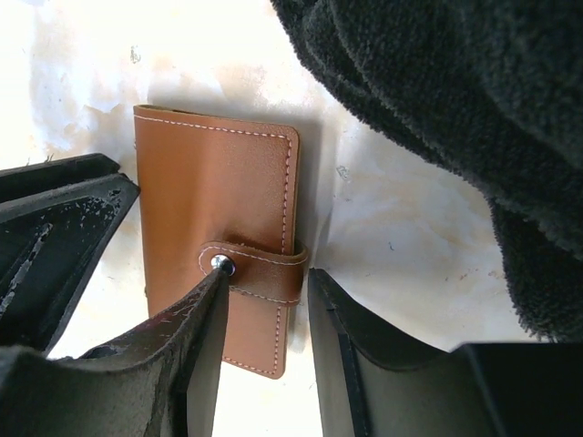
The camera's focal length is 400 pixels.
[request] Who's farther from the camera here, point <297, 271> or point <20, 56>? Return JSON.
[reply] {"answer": "point <20, 56>"}
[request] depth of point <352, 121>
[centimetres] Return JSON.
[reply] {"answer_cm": 13.1}
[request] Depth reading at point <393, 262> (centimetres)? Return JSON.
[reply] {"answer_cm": 14.0}
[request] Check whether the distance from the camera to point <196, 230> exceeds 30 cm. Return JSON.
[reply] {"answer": false}
